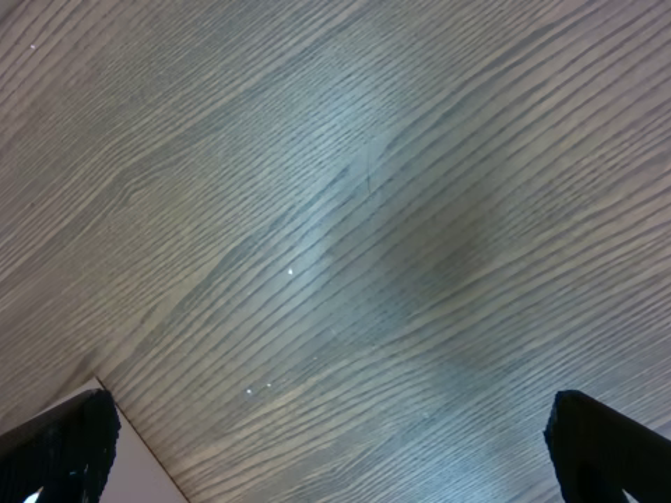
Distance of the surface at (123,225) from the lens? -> Depth: 365 millimeters.
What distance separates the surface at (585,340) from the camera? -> Somewhere near 336 millimeters.
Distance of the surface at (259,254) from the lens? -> It's roughly 356 millimeters from the lens.
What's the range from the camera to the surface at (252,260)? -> Looks like 357 millimeters.
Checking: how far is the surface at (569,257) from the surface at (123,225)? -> Estimated: 345 millimeters.
